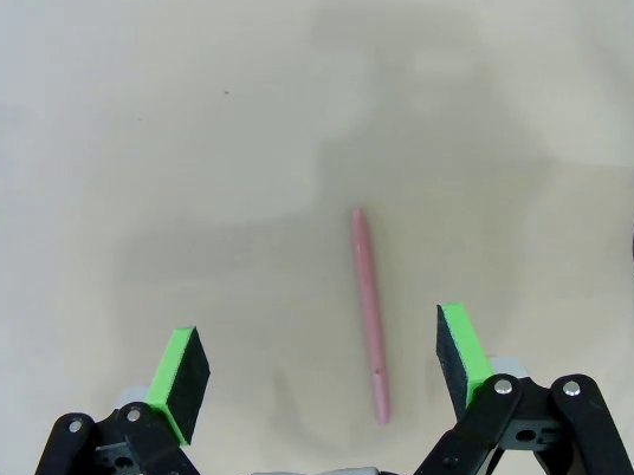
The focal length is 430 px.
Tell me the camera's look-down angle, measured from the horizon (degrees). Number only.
71
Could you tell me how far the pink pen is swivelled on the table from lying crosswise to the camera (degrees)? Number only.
81
